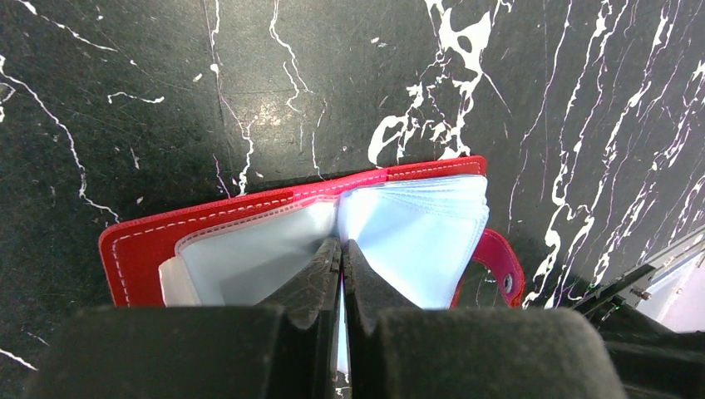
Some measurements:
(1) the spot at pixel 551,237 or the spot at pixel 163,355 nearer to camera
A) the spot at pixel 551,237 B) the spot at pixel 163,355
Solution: B
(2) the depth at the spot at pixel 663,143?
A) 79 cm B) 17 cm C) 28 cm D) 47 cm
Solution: C
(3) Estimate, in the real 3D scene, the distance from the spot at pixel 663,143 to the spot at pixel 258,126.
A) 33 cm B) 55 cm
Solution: A
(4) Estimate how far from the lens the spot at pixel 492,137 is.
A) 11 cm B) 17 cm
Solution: B
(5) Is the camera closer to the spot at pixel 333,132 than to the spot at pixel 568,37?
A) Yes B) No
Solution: A
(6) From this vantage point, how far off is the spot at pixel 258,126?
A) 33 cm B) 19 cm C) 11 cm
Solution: C
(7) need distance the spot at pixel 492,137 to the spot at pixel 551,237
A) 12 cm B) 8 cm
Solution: A
